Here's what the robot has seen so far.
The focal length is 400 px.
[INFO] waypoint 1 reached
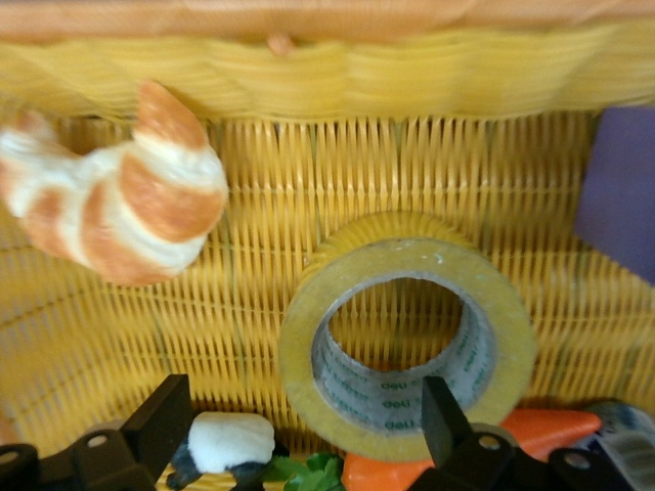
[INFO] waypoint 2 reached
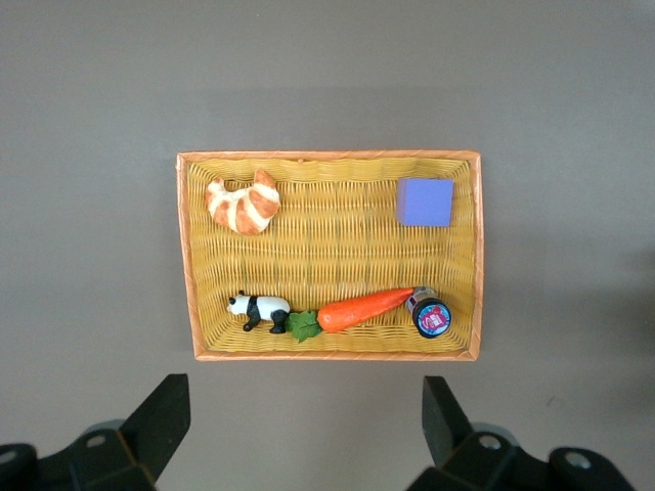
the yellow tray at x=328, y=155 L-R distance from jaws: 6 mm to the right
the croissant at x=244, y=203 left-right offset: 107 mm to the left
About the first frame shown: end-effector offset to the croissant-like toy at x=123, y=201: 73 mm to the left; 82 mm up; 1 mm forward
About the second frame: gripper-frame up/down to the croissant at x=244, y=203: 92 mm up
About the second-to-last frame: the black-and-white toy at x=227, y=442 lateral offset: 48 mm to the left
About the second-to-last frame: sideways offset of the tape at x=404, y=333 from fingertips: 52 mm to the right
